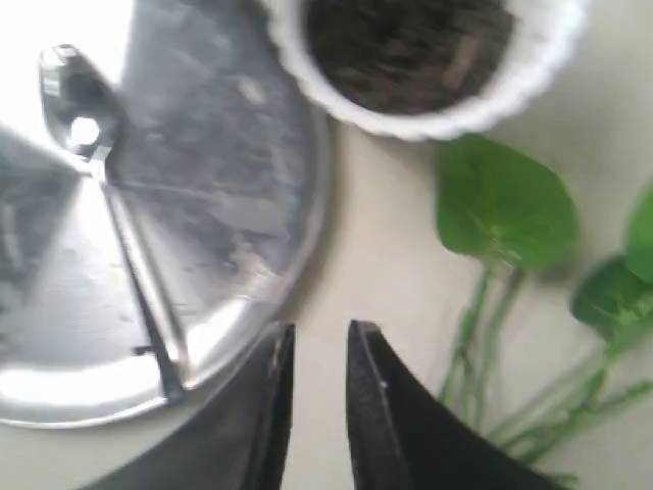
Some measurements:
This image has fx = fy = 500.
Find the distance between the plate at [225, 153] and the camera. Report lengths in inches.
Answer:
11.0 inches
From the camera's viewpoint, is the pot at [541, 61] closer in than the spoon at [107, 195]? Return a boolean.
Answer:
true
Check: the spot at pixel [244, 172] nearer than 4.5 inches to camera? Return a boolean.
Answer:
false
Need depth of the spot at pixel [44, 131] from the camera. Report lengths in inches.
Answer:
10.9 inches
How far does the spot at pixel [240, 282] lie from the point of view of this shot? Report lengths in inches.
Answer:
11.0 inches
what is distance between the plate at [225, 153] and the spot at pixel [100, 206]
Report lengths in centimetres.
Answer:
7.5 centimetres
